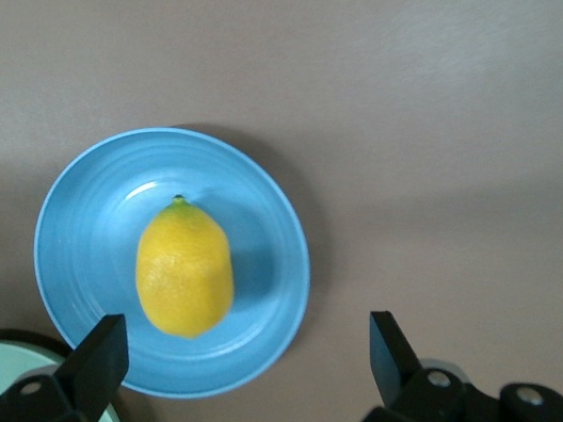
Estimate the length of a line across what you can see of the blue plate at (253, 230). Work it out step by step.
Actual size ≈ 19.6 cm
Edge pixels: (60, 176), (287, 347)
Size in pixels = √((287 - 60)² + (347 - 176)²) = 284 px
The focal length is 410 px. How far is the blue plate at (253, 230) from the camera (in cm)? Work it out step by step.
Depth = focal length × actual size / size in pixels = 410 × 19.6 / 284 = 28.3 cm
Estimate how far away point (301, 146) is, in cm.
28.8
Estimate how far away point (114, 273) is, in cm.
30.8
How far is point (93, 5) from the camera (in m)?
0.290
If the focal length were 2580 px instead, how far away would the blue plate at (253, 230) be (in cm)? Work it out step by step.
Depth = focal length × actual size / size in pixels = 2580 × 19.6 / 284 = 178.1 cm
